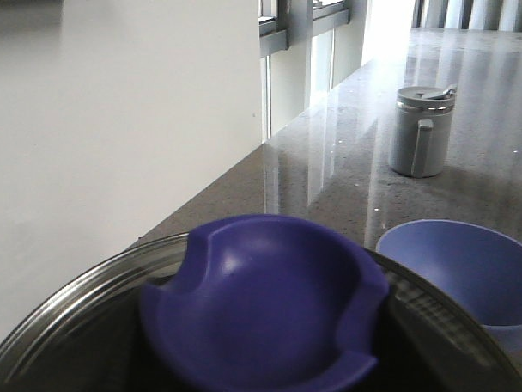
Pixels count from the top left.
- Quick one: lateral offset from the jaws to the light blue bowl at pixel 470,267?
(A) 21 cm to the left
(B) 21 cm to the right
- B
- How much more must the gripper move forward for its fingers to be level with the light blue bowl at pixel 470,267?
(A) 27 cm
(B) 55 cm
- A
